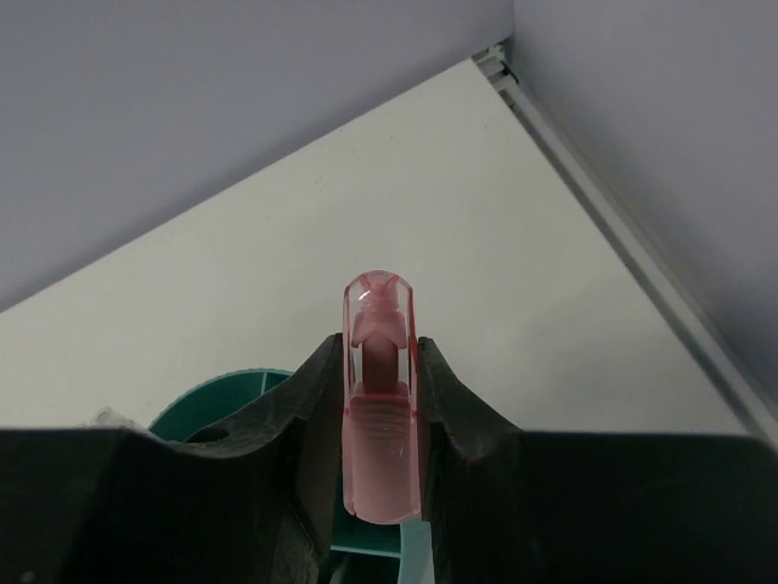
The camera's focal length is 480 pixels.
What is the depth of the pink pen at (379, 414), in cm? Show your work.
True size ≈ 7.9 cm
Endpoints: (376, 271), (382, 523)
Size in pixels = √((382 − 376)² + (523 − 271)²) = 252 px
Distance from the camera = focal length × true size ÷ size in pixels = 480 × 7.9 ÷ 252 = 15.0 cm
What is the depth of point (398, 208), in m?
0.358
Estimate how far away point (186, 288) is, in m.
0.377
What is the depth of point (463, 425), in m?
0.081
